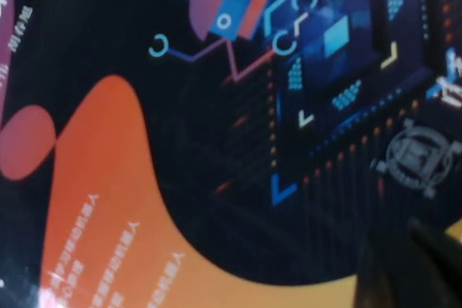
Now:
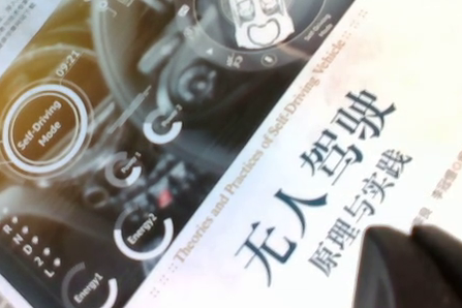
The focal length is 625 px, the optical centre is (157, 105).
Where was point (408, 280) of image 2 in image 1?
on the gripper
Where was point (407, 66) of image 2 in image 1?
out of view
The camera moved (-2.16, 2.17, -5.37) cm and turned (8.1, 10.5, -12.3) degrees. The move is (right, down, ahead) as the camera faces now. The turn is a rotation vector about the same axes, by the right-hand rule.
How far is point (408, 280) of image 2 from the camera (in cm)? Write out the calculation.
Match in image 1: it moves with the camera, so can't triangulate
Estimated depth ≈ 9.4 cm
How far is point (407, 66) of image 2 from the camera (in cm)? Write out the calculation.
Match in image 1: out of view, so can't triangulate
Estimated depth ≈ 21.9 cm
